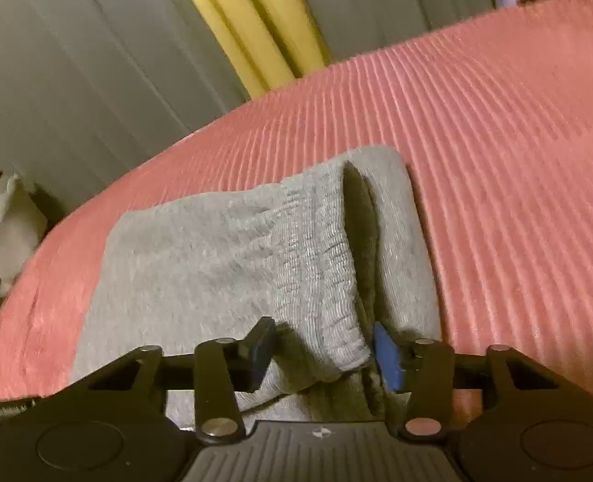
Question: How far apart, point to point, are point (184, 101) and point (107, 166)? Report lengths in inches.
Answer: 19.5 in

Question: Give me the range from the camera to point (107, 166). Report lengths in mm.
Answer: 1335 mm

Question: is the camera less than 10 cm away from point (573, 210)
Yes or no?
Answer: no

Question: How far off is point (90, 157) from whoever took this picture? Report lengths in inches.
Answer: 51.2 in

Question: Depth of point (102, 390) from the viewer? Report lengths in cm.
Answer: 6.2 cm

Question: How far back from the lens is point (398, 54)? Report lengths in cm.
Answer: 42.5 cm

